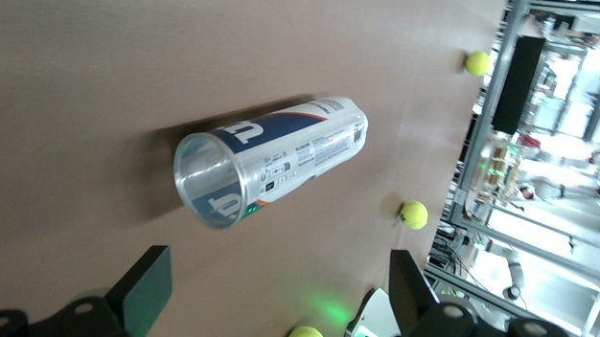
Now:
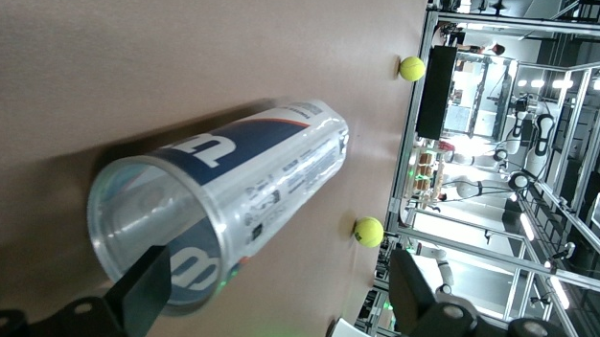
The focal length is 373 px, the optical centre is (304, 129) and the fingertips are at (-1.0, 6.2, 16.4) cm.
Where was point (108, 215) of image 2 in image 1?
[185, 165]
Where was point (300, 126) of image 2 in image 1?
[318, 119]
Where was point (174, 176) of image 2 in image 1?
[220, 147]
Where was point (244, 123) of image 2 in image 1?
[275, 115]
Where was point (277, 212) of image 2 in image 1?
[287, 176]
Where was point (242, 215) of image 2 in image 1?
[259, 174]
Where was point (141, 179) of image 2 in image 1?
[206, 146]
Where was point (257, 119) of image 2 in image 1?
[286, 112]
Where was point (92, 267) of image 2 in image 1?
[175, 195]
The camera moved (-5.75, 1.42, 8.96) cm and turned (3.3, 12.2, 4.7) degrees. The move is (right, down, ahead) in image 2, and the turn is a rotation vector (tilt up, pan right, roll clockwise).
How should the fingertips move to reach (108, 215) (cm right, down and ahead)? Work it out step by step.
Same point in image 1: (185, 165)
Lens distortion: small, but the point shifts too little to triangulate reliably
Depth by eye ≈ 17.3 cm
Right of the camera ≈ -9.2 cm
Down from the camera ≈ 4.1 cm
Offset = (right, down, depth) − fingertips = (-9.2, 4.1, 17.3) − (-1.0, 6.2, 16.4) = (-8.2, -2.1, 0.9) cm
Is that point where the fingertips would close? no
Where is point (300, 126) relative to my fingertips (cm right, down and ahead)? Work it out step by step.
Same point in image 1: (318, 119)
Lens distortion: small
With the camera's turn undone = (318, 119) rotated by (-3.3, -12.2, -4.7) degrees = (238, 143)
Disparity in x = 238 − 300 = -62 px
Pixels from centre = 238 − 304 = -66 px
Depth = (focal length × move right − pixels from centre × move ahead) / disparity = (373 × (-5.75) − (-66) × 8.96) / (-62) = (-2144.75 − (-591.36)) / (-62) = -1553.39 / (-62) = 25.1 cm
Right of the camera = (x − centre x) × depth / focal length = (300 − 304) × 25.1 / 373 = -0.3 cm
Down from the camera = (y − centre y) × depth / focal length = (126 − 129) × 25.1 / 373 = -0.2 cm
Offset = (right, down, depth) − fingertips = (-0.3, -0.2, 25.1) − (-1.0, 6.2, 16.4) = (0.7, -6.4, 8.7) cm
Is that point where the fingertips would close? no
